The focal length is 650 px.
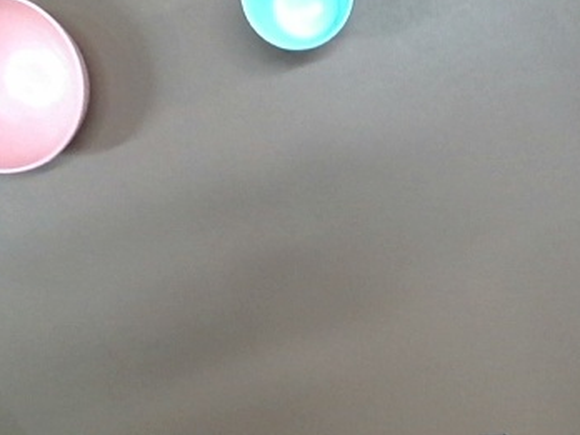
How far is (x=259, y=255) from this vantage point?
55.9 centimetres

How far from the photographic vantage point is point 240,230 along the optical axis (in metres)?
0.557

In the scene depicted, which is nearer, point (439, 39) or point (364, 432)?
point (439, 39)

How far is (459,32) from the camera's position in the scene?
50.7 centimetres

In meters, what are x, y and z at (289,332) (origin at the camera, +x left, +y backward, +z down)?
(0.000, -0.570, 0.101)

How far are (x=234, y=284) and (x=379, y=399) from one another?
0.166 metres

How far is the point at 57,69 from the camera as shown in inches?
20.87

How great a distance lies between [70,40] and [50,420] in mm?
345

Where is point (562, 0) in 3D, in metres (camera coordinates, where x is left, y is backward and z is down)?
(-0.216, -0.493, -0.172)

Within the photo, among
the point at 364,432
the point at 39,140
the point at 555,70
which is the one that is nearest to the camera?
the point at 555,70

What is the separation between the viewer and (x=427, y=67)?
1.688 feet

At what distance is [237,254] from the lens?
561 mm

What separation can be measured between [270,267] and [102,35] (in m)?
0.237

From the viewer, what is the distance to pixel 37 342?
596 mm

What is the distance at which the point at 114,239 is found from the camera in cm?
56.9

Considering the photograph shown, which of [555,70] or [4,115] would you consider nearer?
[555,70]

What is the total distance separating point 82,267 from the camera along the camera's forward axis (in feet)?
1.894

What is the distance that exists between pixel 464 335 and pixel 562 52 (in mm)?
251

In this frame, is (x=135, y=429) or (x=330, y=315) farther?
(x=135, y=429)

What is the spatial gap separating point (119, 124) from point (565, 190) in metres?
0.377

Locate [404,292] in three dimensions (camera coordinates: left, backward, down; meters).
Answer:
(-0.099, -0.553, 0.065)

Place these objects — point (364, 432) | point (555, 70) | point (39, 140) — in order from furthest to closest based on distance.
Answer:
point (364, 432) → point (39, 140) → point (555, 70)

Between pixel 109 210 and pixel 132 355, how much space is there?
13.3 cm
